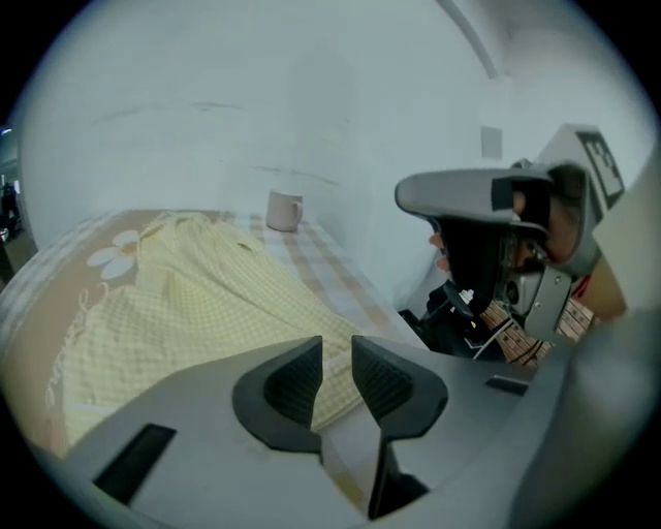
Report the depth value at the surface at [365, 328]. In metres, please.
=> ~0.187 m
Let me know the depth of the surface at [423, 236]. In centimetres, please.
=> ~85.1 cm
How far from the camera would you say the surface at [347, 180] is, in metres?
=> ~0.492 m
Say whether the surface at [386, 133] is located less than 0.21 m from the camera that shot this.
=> no
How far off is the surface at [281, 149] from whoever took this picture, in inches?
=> ~14.3 in
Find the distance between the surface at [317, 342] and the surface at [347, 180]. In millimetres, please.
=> ~521 mm
